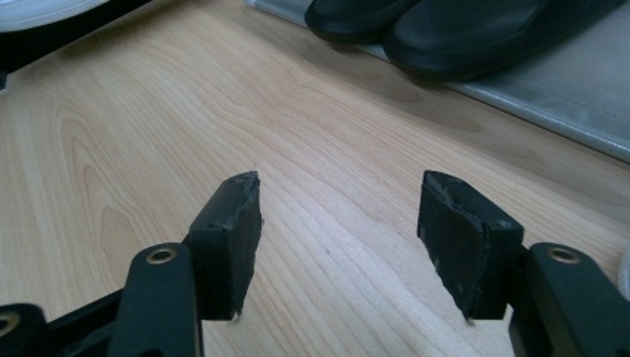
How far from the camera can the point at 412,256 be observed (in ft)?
0.559

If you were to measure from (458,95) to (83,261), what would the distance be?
280mm

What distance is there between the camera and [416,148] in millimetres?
212

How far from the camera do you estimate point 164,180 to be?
23.9 cm

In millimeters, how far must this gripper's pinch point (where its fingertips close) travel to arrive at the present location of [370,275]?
75

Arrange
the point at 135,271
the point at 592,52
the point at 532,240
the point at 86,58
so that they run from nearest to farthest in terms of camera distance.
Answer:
1. the point at 135,271
2. the point at 532,240
3. the point at 592,52
4. the point at 86,58

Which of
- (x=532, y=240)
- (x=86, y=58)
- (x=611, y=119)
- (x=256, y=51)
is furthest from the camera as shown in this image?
(x=86, y=58)

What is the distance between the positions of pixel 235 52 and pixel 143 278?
309mm

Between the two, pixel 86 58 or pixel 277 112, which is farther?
pixel 86 58

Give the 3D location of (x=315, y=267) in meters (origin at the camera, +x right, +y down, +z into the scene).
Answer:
(0.001, 0.049, 0.177)

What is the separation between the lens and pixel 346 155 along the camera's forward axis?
0.220 meters

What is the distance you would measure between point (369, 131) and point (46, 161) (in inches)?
11.00

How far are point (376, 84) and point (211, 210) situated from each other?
0.212 metres

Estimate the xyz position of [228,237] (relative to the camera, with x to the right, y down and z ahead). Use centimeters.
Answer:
(-1.9, 1.3, 7.0)

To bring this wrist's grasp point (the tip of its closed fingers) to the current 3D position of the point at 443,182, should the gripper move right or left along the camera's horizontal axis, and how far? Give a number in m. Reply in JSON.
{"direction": "right", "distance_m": 0.028}

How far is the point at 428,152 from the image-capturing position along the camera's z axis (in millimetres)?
208

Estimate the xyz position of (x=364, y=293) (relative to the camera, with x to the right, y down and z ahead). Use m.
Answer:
(0.026, 0.059, 0.164)

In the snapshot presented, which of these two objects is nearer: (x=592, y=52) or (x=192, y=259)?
(x=192, y=259)

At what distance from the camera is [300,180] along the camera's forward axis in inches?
8.44

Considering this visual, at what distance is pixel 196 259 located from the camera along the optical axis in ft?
0.233

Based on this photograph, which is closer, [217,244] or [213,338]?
[217,244]

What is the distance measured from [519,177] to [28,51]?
0.565m

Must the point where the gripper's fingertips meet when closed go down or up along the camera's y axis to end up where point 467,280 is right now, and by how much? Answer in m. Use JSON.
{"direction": "down", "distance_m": 0.017}

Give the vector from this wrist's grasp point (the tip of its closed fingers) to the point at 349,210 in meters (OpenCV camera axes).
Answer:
(0.013, 0.013, 0.082)

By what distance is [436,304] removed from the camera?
0.507ft

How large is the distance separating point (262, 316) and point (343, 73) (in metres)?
0.199

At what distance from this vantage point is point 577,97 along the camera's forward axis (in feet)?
0.672
